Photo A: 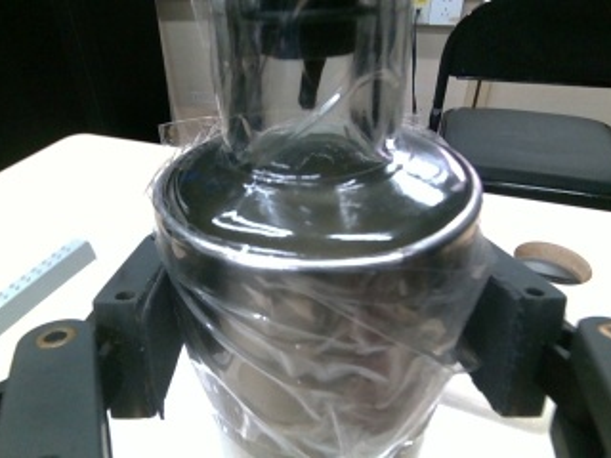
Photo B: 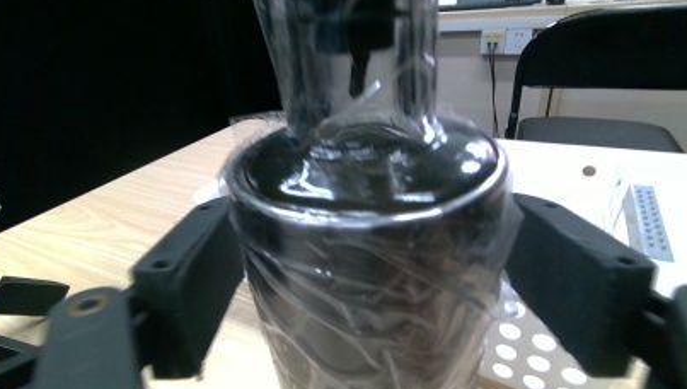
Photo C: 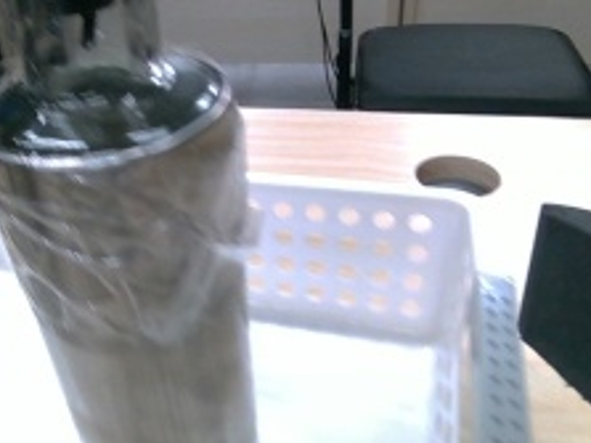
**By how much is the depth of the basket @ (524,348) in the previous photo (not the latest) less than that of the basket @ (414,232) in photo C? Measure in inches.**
3.0 inches

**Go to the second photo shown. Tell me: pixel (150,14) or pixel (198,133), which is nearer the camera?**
Pixel (150,14)

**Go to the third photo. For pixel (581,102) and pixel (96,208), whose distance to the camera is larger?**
Pixel (581,102)

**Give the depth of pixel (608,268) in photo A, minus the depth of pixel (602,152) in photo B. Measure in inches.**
-5.1 inches

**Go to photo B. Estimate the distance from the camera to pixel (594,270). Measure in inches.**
2.6 inches

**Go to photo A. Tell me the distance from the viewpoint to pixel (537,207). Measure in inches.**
15.0 inches

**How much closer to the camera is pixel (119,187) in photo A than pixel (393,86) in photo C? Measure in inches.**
22.7 inches

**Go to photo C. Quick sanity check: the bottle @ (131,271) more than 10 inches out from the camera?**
No

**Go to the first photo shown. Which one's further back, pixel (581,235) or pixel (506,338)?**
Pixel (581,235)

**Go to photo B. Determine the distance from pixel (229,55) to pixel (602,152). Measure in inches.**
55.6 inches

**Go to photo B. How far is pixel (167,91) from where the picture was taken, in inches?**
55.2 inches

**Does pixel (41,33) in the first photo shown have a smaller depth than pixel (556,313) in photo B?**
No

